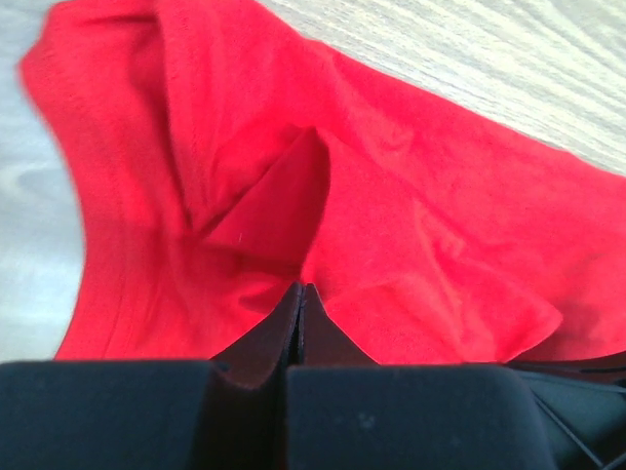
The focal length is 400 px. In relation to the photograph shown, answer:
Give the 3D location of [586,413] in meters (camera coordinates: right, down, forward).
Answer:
(0.147, 0.095, 0.209)

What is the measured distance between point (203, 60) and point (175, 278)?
0.09 meters

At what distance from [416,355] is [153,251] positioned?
147 mm

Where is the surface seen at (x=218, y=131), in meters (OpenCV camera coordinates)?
(-0.040, -0.044, 0.171)

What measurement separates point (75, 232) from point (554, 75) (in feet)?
0.88

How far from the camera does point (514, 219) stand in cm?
24.1

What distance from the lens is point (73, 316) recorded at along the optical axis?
17.5 centimetres

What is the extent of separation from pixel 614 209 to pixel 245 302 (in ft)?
0.82

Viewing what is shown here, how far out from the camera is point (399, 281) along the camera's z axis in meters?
0.19

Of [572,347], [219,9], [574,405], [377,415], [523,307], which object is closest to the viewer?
[377,415]

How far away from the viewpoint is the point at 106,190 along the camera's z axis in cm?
16.7

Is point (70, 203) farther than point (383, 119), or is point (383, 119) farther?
point (383, 119)

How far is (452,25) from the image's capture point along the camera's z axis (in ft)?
0.68

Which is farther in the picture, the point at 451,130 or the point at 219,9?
the point at 451,130

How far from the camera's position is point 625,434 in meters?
0.20

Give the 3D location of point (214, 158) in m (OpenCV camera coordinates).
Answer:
(-0.043, -0.033, 0.176)

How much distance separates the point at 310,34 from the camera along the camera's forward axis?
0.603 feet

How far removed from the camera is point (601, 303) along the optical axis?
0.28m

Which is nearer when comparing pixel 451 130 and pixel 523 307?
pixel 451 130

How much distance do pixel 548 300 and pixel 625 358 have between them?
0.05 m

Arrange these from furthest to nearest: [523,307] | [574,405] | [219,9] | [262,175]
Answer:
1. [523,307]
2. [574,405]
3. [262,175]
4. [219,9]

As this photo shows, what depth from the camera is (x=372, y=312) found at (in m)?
0.22

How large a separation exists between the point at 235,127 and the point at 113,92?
0.161 feet
